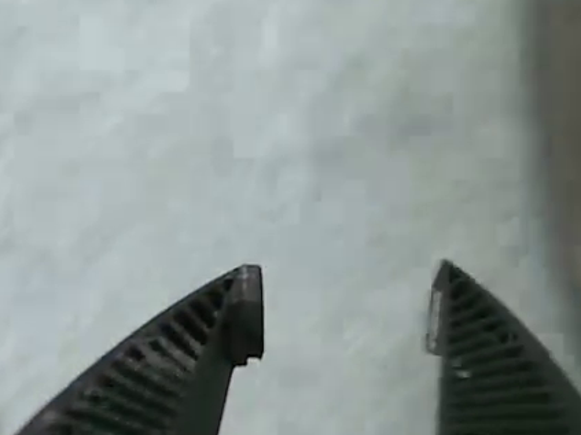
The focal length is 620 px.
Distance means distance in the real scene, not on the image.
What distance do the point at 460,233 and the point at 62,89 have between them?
152 millimetres

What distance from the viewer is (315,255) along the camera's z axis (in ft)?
0.741

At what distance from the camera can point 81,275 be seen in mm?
223

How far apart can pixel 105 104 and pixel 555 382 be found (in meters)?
0.176

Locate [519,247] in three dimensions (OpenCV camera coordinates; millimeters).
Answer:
(83, 11, 229)

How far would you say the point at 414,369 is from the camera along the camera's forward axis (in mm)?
230

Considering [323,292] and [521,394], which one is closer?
[521,394]

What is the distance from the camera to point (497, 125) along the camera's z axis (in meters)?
0.226

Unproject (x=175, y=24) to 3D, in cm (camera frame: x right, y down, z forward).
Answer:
(-4.1, -7.0, 22.0)

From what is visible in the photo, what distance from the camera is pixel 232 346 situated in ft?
0.394

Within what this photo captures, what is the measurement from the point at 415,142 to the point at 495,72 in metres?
0.039

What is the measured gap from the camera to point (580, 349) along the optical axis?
0.232m

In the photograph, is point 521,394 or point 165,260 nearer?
point 521,394

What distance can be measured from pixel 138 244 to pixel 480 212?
0.405 feet

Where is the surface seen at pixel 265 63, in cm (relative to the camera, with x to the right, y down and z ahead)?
(-0.9, -5.5, 22.1)

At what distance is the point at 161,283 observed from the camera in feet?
0.735

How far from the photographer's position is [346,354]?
0.228 metres

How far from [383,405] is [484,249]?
6.7 cm

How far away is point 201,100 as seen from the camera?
22.2cm

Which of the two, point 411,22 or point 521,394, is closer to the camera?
point 521,394

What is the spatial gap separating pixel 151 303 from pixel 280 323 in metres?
0.046
